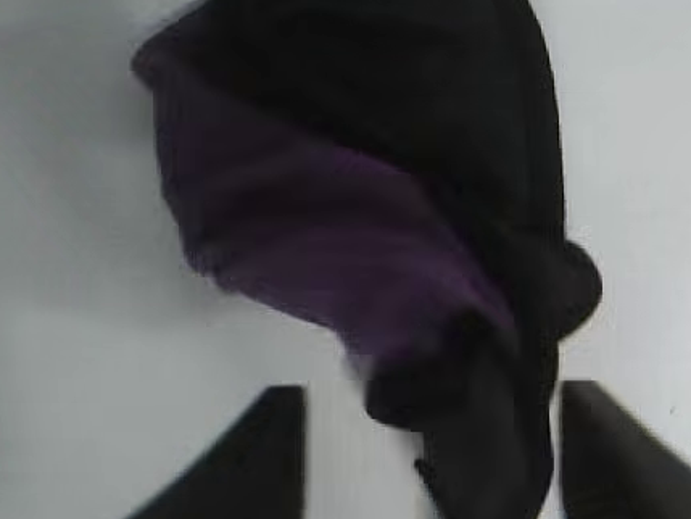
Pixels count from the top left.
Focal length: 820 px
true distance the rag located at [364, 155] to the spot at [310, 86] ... 0.023 m
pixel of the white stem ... white stem not found
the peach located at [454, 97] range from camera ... not in view
